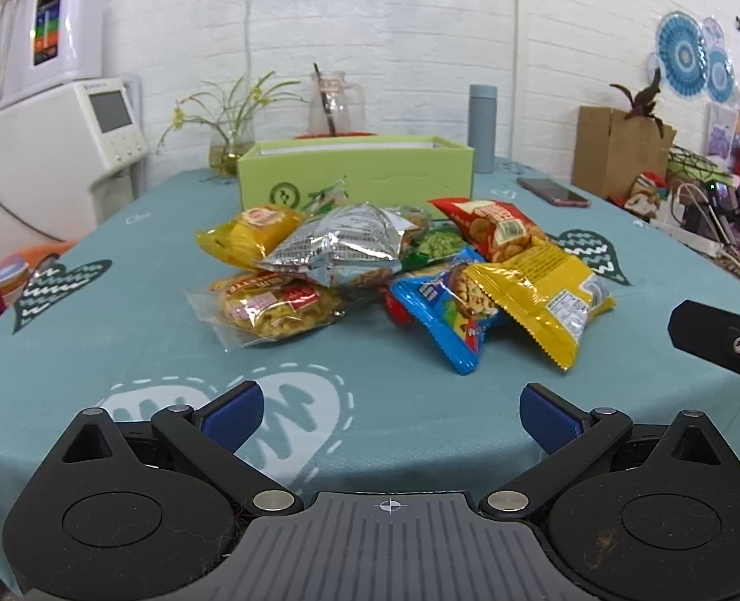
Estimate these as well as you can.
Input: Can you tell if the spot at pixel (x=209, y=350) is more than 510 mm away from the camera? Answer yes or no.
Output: No.
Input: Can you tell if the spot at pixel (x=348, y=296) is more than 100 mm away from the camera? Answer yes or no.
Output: Yes.
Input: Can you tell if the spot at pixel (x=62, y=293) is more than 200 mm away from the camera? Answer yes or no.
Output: Yes.
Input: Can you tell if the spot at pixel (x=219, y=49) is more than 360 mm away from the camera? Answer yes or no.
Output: Yes.
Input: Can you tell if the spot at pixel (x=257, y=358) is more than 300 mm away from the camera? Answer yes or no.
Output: No.
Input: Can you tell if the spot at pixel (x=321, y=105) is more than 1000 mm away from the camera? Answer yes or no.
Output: No.
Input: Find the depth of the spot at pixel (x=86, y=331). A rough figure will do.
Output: 276 mm.
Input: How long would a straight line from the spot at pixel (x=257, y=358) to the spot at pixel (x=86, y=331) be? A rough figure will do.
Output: 171 mm.
